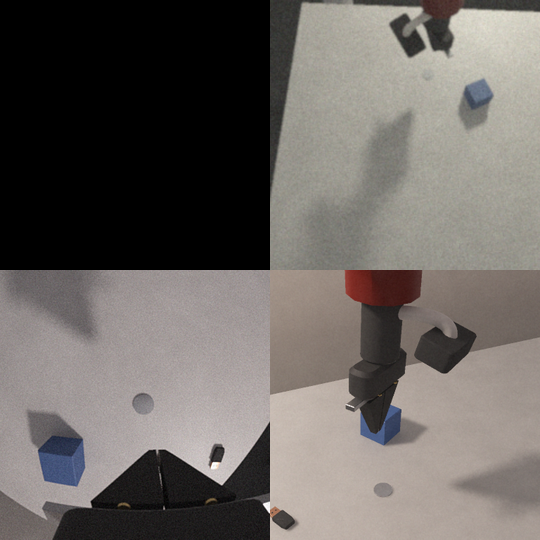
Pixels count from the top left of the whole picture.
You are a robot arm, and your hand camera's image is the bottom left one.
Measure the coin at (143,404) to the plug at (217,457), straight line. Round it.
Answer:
Approximately 5 inches
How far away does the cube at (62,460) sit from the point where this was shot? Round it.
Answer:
Approximately 7 inches
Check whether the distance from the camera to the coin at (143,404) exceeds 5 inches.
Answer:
Yes
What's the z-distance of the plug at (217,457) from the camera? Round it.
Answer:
Approximately 9 inches
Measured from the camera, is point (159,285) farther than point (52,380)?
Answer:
No
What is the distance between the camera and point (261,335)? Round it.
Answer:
Approximately 7 inches
